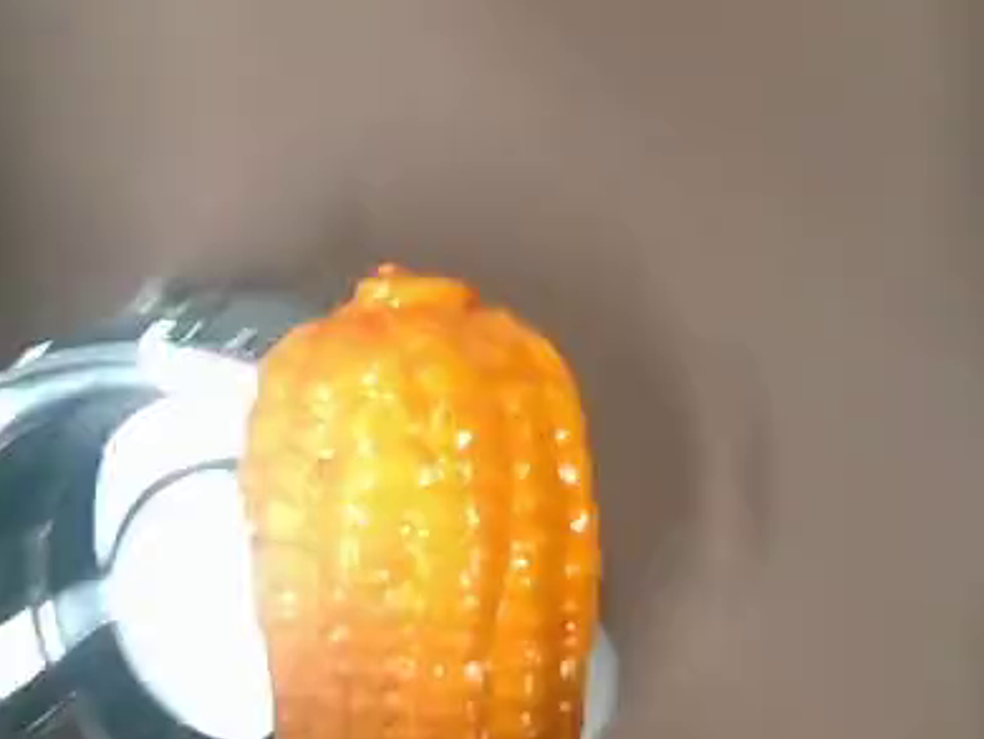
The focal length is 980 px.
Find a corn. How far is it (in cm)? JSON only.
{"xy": [417, 629], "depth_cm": 11.9}
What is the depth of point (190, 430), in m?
0.406
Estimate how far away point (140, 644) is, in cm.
42.2
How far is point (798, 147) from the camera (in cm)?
40.3
